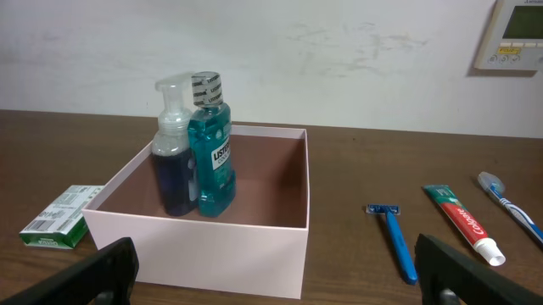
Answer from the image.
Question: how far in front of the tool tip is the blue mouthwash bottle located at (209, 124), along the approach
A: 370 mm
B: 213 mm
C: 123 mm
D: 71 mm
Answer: B

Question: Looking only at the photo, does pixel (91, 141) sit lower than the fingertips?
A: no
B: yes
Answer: A

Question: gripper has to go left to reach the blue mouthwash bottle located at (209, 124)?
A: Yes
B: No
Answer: A

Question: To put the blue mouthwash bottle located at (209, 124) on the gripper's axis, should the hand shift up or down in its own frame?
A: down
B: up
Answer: A

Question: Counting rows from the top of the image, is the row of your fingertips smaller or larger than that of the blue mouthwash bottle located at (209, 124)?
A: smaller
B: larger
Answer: B

